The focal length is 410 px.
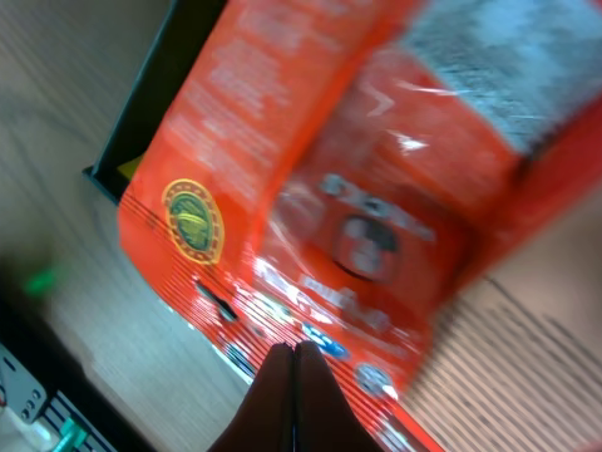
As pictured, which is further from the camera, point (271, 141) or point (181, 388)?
point (181, 388)

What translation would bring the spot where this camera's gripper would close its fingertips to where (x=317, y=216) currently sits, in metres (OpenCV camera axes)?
(0.008, -0.037, 0.020)

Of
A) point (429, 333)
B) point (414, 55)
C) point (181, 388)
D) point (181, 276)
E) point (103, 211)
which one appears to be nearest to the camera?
point (414, 55)

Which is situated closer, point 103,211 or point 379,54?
point 379,54

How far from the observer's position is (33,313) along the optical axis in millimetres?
355

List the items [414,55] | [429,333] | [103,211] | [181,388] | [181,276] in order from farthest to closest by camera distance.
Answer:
[181,388], [103,211], [181,276], [429,333], [414,55]

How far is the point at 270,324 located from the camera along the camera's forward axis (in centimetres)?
13.2

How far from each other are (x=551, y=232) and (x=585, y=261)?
0.010 m

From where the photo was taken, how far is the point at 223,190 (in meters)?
0.126

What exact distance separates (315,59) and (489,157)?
5.1cm

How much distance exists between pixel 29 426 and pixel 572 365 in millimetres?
436

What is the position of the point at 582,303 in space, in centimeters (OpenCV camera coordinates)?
(7.0, 1.9, 10.3)

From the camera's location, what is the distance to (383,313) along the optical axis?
0.379ft

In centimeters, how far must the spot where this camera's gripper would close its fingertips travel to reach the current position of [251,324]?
4.3

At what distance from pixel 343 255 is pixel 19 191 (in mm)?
306

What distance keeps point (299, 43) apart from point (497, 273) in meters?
0.080

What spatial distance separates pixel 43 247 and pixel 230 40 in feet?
0.940

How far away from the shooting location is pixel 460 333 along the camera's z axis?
11.7 centimetres

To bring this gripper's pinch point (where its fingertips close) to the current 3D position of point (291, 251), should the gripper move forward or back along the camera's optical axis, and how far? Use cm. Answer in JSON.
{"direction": "forward", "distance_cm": 2.3}

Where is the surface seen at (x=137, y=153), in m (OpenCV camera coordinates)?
(-0.070, -0.031, 0.171)

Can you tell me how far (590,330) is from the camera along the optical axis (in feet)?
0.342

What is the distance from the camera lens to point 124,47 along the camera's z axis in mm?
233

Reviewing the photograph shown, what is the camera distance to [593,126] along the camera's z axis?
0.092 meters

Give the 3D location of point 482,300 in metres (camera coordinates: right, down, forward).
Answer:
(0.049, 0.020, 0.112)

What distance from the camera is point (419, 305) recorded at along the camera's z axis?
0.374 feet

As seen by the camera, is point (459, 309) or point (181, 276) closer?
point (459, 309)

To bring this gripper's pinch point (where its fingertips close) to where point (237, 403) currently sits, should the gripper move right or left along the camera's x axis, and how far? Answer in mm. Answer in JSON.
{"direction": "left", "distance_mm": 43}
